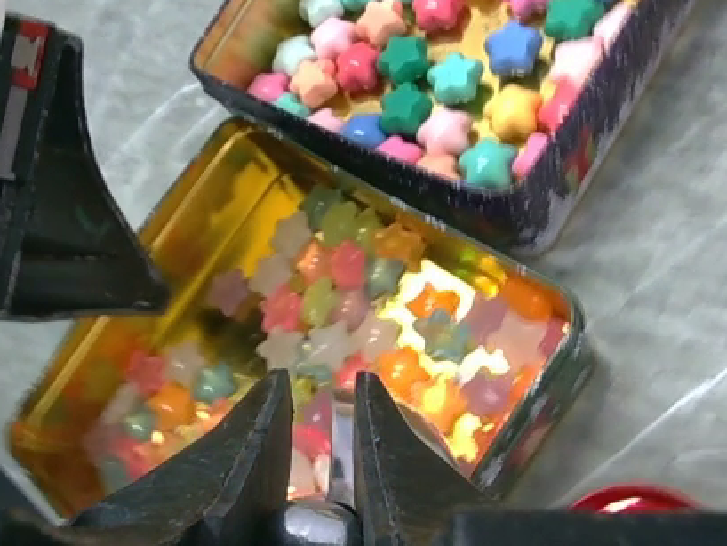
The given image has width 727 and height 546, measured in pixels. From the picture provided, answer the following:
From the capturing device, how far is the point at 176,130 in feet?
1.24

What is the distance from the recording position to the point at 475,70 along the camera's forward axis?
0.968 ft

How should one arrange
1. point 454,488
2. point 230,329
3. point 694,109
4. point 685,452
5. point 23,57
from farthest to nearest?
point 230,329 > point 694,109 > point 685,452 > point 23,57 > point 454,488

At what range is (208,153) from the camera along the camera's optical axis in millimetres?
288

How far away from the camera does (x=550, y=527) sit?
0.109 ft

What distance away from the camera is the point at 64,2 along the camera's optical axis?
1.524 ft

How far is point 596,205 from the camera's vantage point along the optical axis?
0.894ft

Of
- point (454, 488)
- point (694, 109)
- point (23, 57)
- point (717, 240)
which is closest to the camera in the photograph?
point (454, 488)

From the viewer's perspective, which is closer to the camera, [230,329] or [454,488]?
[454,488]

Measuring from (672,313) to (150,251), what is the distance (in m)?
0.20

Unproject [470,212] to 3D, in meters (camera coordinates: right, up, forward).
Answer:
(0.038, 0.021, 0.250)

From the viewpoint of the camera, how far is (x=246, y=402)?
4.81 inches

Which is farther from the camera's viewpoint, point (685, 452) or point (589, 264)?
point (589, 264)

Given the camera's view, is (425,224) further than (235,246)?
No

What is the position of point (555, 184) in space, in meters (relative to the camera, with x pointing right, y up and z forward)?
(0.066, 0.031, 0.246)

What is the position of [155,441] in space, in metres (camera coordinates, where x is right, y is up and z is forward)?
(-0.091, -0.074, 0.301)

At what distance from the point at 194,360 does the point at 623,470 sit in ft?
0.60

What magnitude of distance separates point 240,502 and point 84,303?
200 mm

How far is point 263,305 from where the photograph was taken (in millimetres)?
305

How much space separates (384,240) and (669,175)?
0.11m

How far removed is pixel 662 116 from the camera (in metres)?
0.28

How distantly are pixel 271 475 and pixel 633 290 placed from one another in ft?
0.60

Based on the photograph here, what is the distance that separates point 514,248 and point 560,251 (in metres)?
0.02
